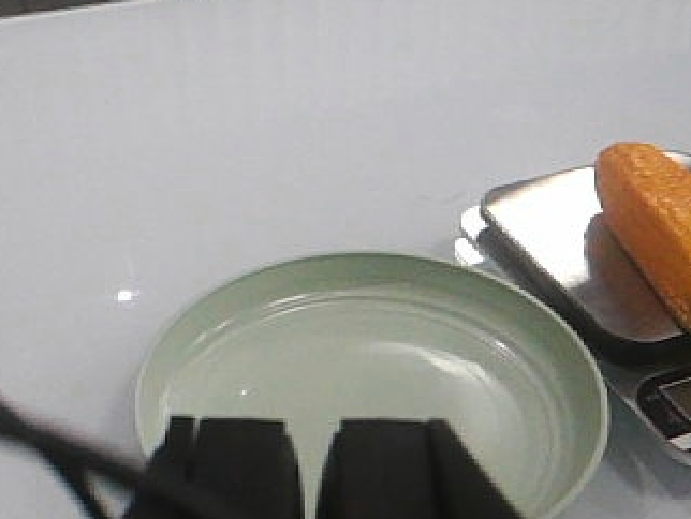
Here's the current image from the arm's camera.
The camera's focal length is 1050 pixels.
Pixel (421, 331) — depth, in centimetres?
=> Looks like 50.8 centimetres.
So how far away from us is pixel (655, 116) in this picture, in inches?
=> Close to 28.2 inches.
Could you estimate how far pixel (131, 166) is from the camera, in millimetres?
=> It's roughly 664 millimetres from the lens.
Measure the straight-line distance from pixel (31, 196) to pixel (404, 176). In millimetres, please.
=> About 229 millimetres apart.
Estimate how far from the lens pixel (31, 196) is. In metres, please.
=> Around 0.635 metres.
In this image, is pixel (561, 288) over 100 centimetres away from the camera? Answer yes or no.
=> No
